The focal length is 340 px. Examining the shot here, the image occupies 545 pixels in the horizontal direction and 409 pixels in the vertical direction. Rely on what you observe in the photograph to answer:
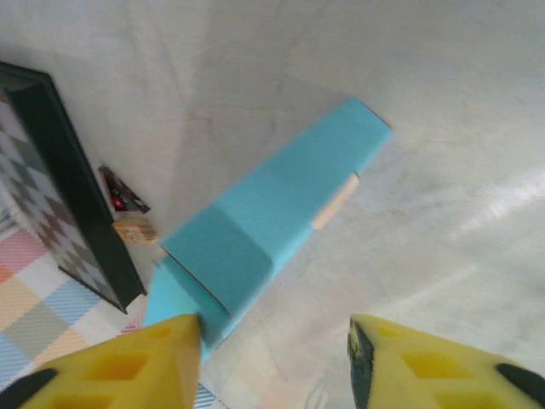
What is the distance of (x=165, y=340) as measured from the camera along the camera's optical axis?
0.075 metres

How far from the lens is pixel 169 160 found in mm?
292

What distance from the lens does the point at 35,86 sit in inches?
12.31

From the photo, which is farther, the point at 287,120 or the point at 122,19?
the point at 122,19

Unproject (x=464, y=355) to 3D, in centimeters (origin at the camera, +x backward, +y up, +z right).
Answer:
(-6.7, -3.0, 4.0)

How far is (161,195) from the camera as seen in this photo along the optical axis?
0.334 meters

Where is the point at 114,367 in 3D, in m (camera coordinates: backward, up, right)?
(-0.072, -0.035, -0.033)

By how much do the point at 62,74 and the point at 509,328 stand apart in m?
0.403

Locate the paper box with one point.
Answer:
(281, 204)

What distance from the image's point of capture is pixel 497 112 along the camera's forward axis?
5.58 inches

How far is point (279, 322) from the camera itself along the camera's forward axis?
354 mm

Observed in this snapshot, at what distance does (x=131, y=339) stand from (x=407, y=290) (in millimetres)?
201

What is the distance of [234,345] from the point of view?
1.517 feet

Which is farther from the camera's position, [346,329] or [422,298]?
[346,329]

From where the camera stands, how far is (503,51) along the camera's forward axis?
0.424 ft

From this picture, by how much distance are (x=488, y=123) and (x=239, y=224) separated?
0.396 ft

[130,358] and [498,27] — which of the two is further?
[498,27]

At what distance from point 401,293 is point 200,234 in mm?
183
